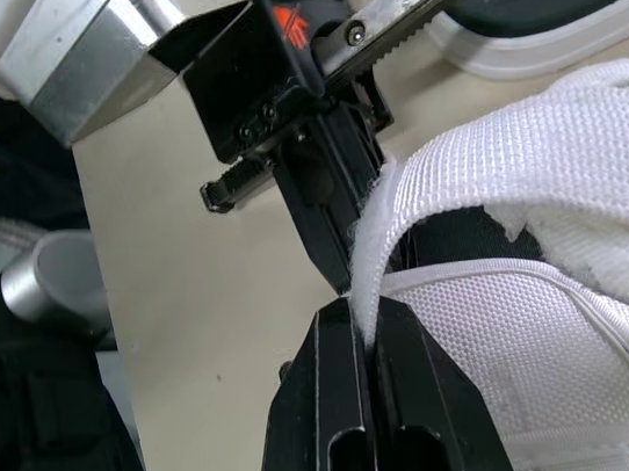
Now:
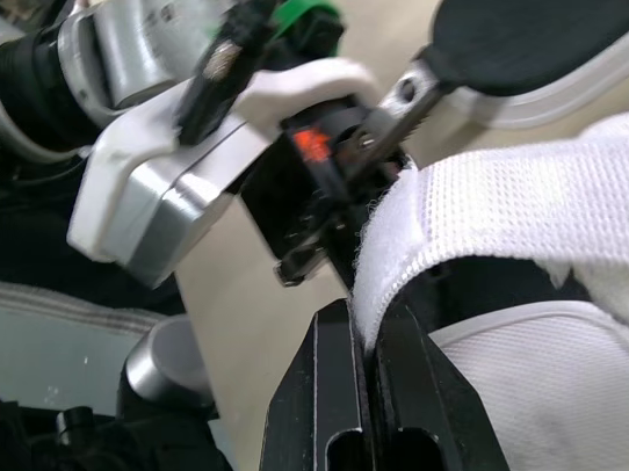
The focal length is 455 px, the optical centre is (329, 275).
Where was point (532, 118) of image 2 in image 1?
[510, 68]
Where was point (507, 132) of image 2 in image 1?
[480, 80]
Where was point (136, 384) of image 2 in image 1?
[12, 302]
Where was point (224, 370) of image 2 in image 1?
[125, 293]
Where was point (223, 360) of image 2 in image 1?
[124, 281]
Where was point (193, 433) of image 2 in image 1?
[75, 362]
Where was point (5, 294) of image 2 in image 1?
out of view
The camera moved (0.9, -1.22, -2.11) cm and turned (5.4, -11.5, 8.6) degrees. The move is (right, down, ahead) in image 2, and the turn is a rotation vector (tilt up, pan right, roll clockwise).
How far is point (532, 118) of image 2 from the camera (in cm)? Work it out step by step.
In image 1: (510, 68)
Lens distortion: small
Corrected for the turn = (510, 68) rotated by (-5.4, 11.5, -8.6) degrees = (582, 68)
Disparity in x = 582 - 532 = 50 px
Pixels from centre = 582 - 329 = 253 px
Depth = (focal length * move right - pixels from centre * move ahead) / disparity = (455 * 0.9 - 253 * (-2.11)) / 50 = (409.5 - (-533.83)) / 50 = 943.33 / 50 = 18.9 cm
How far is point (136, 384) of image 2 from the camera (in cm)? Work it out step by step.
In image 1: (12, 302)
Lens distortion: small
Corrected for the turn = (12, 302) rotated by (-5.4, 11.5, -8.6) degrees = (139, 377)
Disparity in y = 377 - 384 = -7 px, too small to triangulate
Estimated depth ~ 39.9 cm
